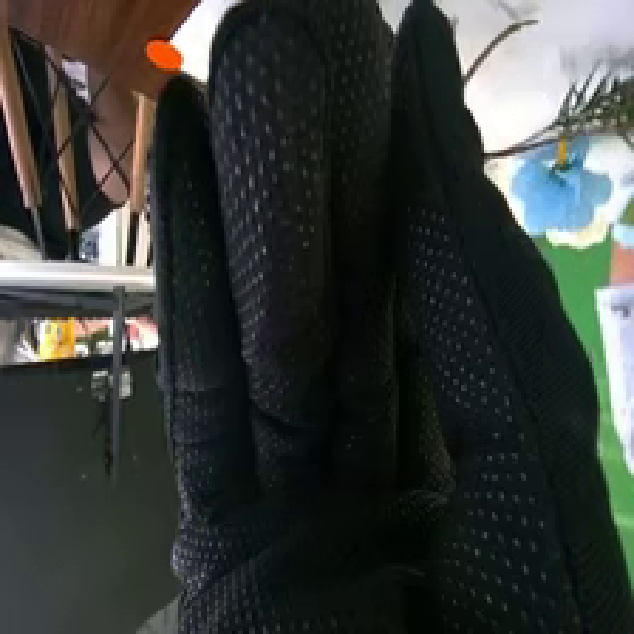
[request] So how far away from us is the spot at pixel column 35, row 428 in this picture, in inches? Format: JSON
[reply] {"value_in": 22.6}
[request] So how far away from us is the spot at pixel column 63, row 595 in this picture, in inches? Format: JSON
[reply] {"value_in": 22.9}
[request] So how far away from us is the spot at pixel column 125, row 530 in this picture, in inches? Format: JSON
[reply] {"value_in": 26.5}
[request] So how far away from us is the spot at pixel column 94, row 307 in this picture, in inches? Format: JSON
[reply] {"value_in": 26.0}
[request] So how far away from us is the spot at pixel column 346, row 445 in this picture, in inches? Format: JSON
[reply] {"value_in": 3.2}
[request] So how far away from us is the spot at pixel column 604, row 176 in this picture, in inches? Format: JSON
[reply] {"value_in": 7.2}
